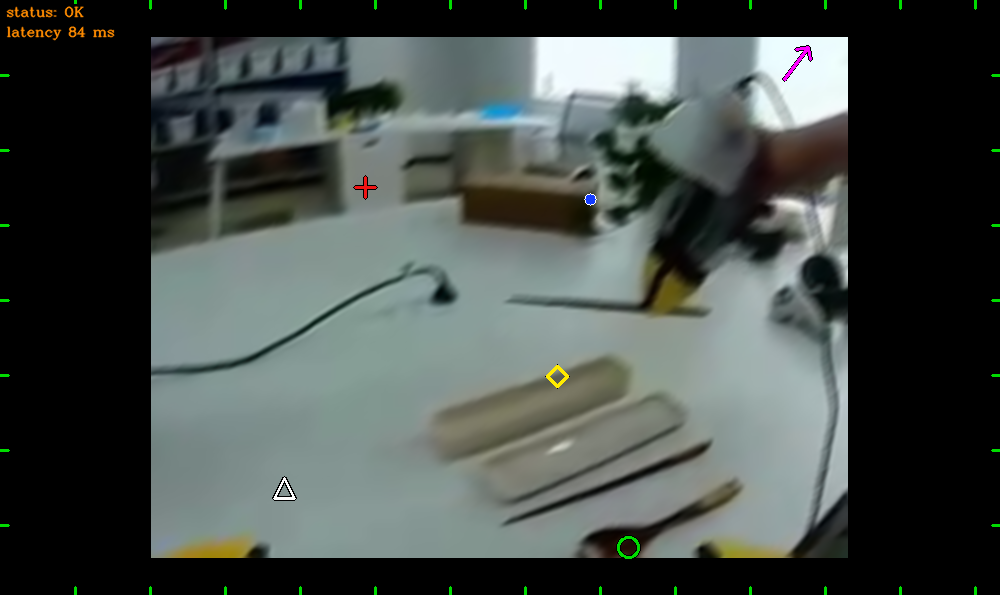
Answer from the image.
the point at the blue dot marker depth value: 1107 millimeters.
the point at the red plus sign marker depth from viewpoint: 3423 millimeters.
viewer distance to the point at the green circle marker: 358 millimeters.
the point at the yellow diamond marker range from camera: 559 millimeters.
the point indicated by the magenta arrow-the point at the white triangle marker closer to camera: The point at the white triangle marker.
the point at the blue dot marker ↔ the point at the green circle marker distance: 866 millimeters.
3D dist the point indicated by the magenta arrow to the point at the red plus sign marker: 3057 millimeters.
